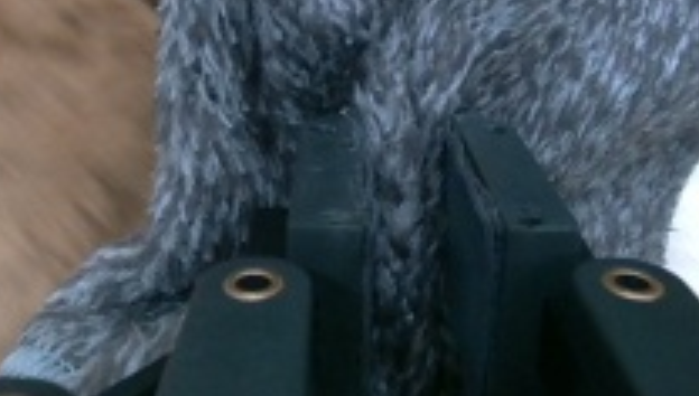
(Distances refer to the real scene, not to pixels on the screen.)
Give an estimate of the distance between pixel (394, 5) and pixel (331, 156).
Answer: 3.2cm
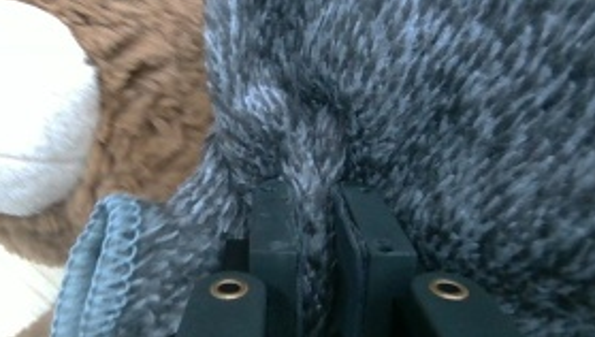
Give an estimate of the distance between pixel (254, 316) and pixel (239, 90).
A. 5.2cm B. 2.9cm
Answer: A
